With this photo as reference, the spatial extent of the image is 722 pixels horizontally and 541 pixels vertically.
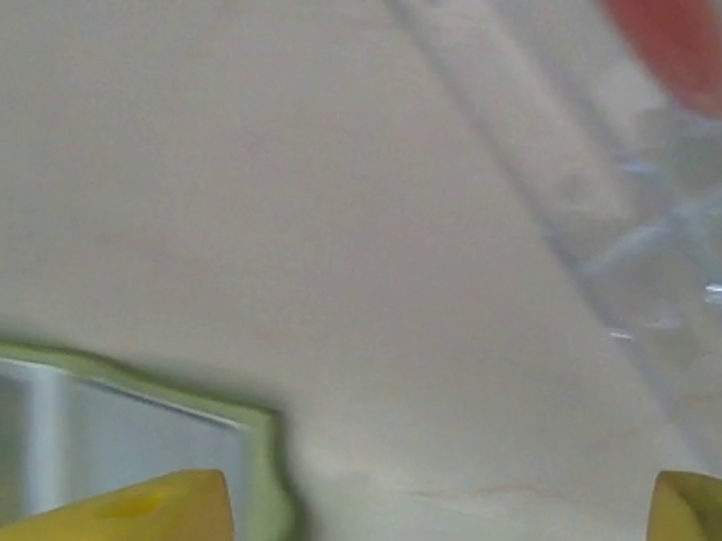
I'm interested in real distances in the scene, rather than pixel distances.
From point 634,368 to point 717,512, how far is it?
0.342 ft

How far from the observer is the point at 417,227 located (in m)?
0.194

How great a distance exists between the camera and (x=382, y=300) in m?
0.203

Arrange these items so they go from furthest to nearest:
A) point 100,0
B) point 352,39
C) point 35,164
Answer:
1. point 35,164
2. point 100,0
3. point 352,39

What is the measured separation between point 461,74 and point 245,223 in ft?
0.256

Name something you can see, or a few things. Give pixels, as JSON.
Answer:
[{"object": "clear tray", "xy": [654, 238]}]

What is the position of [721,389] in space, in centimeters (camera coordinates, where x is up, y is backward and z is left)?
(-2.9, -16.7, -8.6)

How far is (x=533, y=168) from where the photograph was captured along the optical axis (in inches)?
6.99

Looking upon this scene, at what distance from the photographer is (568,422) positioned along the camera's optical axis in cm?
18.5

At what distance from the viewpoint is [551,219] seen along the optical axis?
7.00 inches

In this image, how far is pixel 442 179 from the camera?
18.9 centimetres

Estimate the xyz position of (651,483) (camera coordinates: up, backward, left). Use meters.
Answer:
(-0.054, -0.179, -0.074)

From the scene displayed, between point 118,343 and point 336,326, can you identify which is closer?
point 336,326

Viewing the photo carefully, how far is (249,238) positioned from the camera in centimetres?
21.8

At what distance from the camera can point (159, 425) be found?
0.242 m

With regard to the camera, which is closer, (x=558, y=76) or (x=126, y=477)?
(x=558, y=76)

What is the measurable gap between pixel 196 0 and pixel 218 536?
165 mm

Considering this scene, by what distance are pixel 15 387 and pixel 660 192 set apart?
0.703 feet
